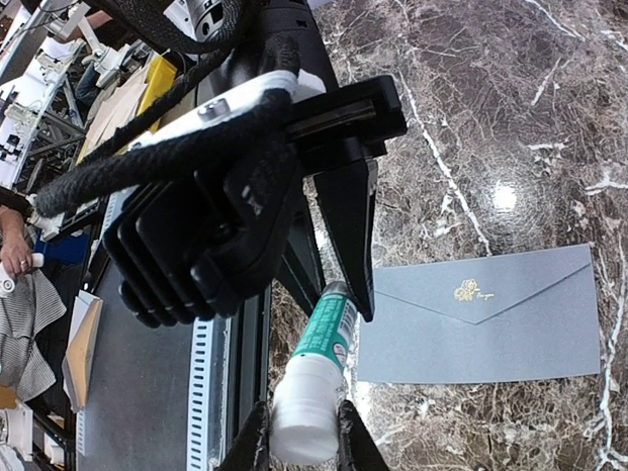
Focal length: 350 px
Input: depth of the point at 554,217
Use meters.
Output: 0.259 m
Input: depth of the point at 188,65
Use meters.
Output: 0.710 m
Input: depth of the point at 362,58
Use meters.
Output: 0.447 m
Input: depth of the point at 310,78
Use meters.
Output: 0.123 m
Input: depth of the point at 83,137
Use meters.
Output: 2.780 m
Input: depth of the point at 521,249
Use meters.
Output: 0.269 m
